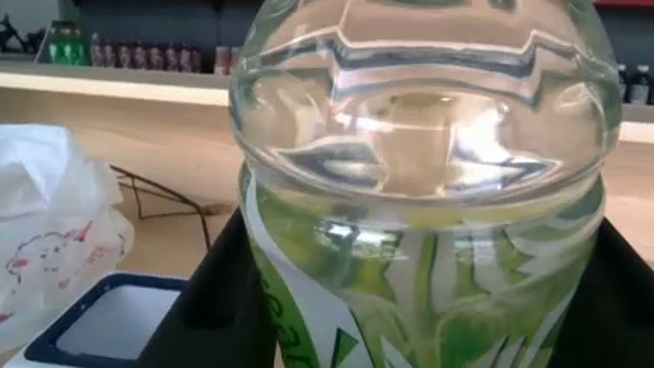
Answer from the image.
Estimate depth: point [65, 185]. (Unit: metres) 0.494 m
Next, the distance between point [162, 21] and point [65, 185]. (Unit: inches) 74.8 in
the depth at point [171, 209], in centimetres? 69.7 cm
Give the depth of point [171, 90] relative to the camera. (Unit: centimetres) 60.0 cm
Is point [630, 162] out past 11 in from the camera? yes
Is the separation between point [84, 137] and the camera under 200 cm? yes
